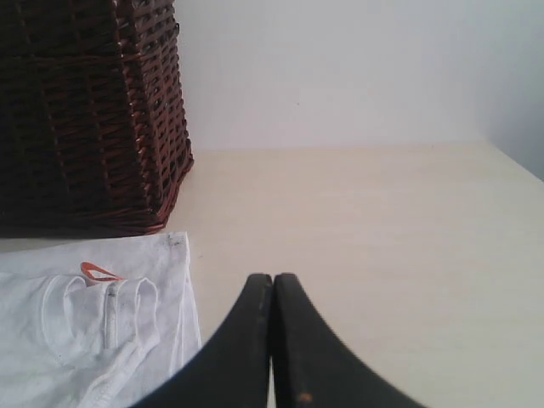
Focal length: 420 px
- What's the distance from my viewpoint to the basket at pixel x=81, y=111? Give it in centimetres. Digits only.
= 41.9
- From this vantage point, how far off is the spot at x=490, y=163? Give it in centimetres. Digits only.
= 65.9
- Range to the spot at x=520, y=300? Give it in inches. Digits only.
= 15.5
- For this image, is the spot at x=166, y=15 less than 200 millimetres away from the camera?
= No.
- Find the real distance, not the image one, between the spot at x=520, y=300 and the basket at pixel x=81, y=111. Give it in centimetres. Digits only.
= 45.9
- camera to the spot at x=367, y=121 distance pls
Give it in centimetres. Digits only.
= 69.7
